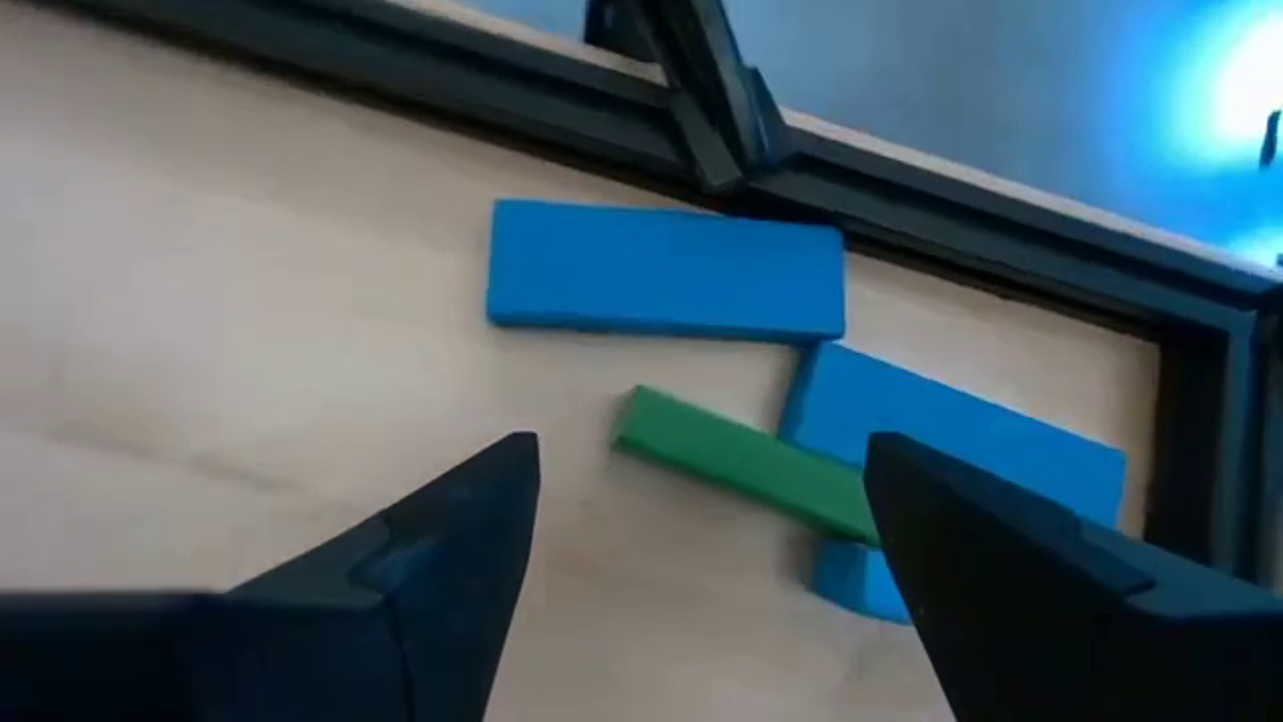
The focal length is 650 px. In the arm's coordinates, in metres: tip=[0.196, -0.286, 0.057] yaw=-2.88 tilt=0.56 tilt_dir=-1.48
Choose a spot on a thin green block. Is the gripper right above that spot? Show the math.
Thin green block: pixel (740, 462)
Going straight down, the gripper lands at: (652, 475)
Gap right in the picture: about 0.022 m
Gap up in the picture: about 0.004 m
Picture right, in the arm's axes = (cos(yaw), sin(yaw)) = (cos(-2.88), sin(-2.88)) = (-0.966, -0.259)
Picture up, in the arm's axes = (-sin(yaw), cos(yaw)) = (0.259, -0.966)
Move = gap right * picture right + gap up * picture up = 0.022 * (-0.966, -0.259) + 0.004 * (0.259, -0.966) = (-0.020, -0.010) m
Goal = tip + move = (0.196, -0.286) + (-0.020, -0.010) = (0.176, -0.296) m
Length of the move = sqrt((-0.020)^2 + (-0.010)^2) = 0.022 m
Lined up (within 0.02 m)? 0.022 >= 0.02, so no
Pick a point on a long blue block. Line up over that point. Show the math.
Long blue block: pixel (666, 271)
Going straight down, the gripper lands at: (652, 475)
Gap right in the picture: about 0.002 m
Gap up in the picture: about 0.053 m
Picture right, in the arm's axes = (cos(yaw), sin(yaw)) = (cos(-2.88), sin(-2.88)) = (-0.966, -0.259)
Picture up, in the arm's axes = (-sin(yaw), cos(yaw)) = (0.259, -0.966)
Move = gap right * picture right + gap up * picture up = 0.002 * (-0.966, -0.259) + 0.053 * (0.259, -0.966) = (0.012, -0.052) m
Goal = tip + move = (0.196, -0.286) + (0.012, -0.052) = (0.208, -0.338) m
Length of the move = sqrt(0.012^2 + (-0.052)^2) = 0.053 m
Lined up already (within 0.02 m)? 0.053 >= 0.02, so no
